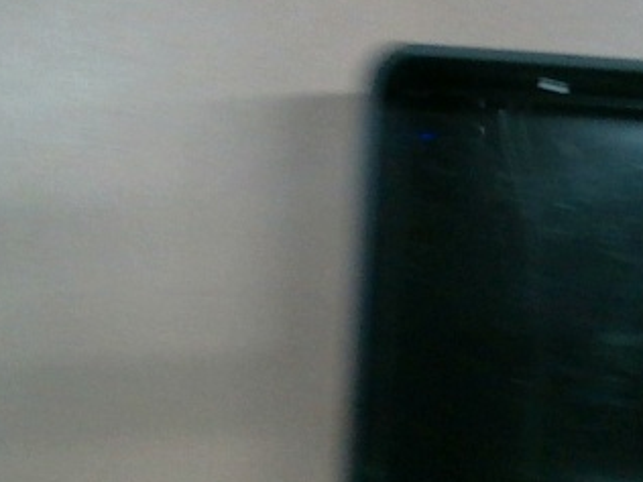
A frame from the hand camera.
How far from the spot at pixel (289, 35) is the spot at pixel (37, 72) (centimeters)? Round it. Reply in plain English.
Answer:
My estimate is 12 centimetres.
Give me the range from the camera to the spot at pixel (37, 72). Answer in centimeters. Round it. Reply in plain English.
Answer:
Close to 37 centimetres.
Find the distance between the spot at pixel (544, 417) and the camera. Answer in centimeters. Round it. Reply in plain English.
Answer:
36 centimetres, roughly.
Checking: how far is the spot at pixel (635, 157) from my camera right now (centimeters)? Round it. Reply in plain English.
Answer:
It's about 34 centimetres away.
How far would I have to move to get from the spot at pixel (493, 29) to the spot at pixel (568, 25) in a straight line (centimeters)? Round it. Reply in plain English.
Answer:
It comes to 3 centimetres.
